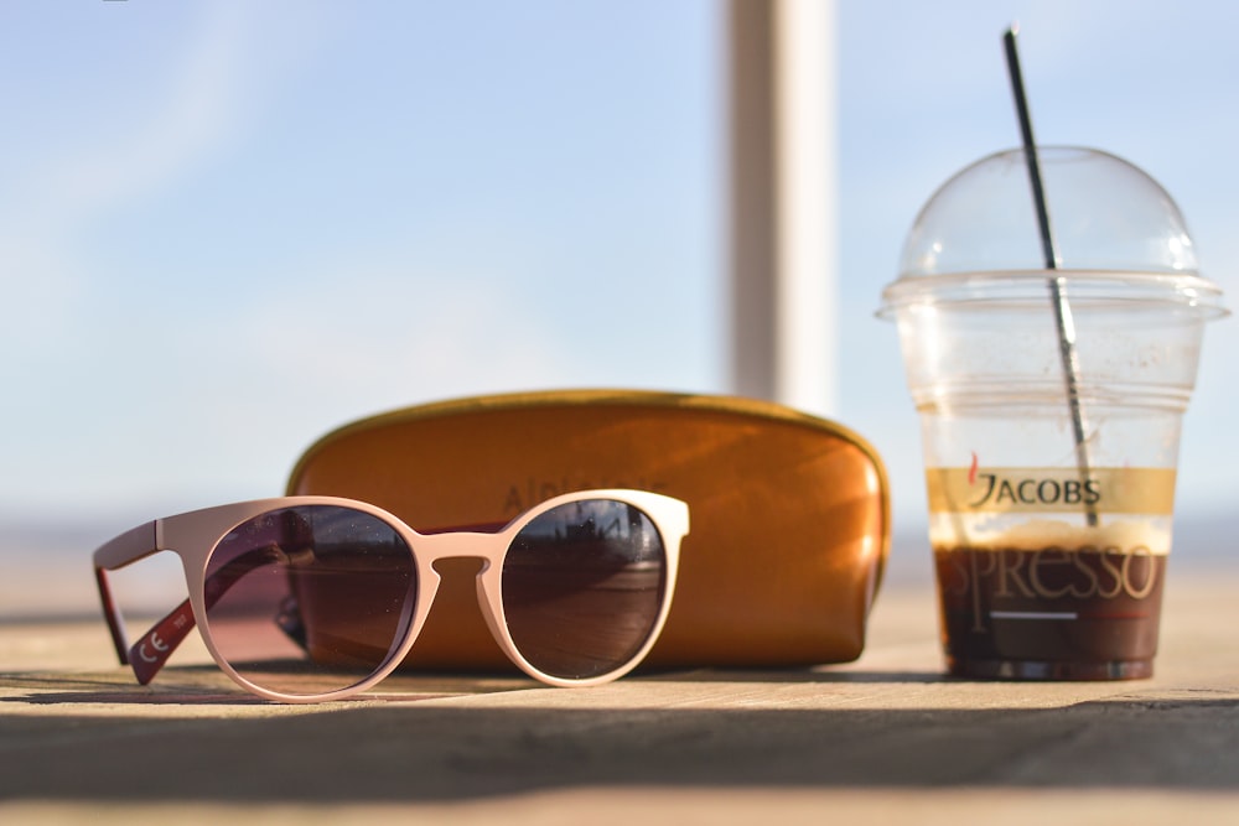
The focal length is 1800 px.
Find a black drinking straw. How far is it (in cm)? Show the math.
Position in the image: (1052, 264)
Edges: (1007, 30), (1097, 520)
Size in pixels = sqrt((1097 - 1007)^2 + (520 - 30)^2) = 498 px
Real size ≈ 13.7 cm
Distance from the camera = focal length * real size / size in pixels = 1800 * 13.7 / 498 = 49.5 cm
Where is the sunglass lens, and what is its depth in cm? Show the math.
Position in the image: (310, 597)
Edges: (208, 624), (414, 570)
Size in pixels = sqrt((414 - 208)^2 + (624 - 570)^2) = 213 px
Real size ≈ 5.4 cm
Distance from the camera = focal length * real size / size in pixels = 1800 * 5.4 / 213 = 45.6 cm
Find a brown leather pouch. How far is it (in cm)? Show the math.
Position in the image: (690, 450)
Edges: (304, 455), (884, 549)
Size in pixels = sqrt((884 - 304)^2 + (549 - 455)^2) = 588 px
Real size ≈ 16.8 cm
Distance from the camera = focal length * real size / size in pixels = 1800 * 16.8 / 588 = 51.4 cm
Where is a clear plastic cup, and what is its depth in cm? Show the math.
Position in the image: (1050, 408)
Edges: (1050, 147), (1050, 679)
Size in pixels = 679 - 147 = 532 px
Real size ≈ 14.6 cm
Distance from the camera = focal length * real size / size in pixels = 1800 * 14.6 / 532 = 49.4 cm
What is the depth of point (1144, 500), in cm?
48.4
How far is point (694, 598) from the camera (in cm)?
50.9
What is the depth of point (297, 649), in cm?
47.1
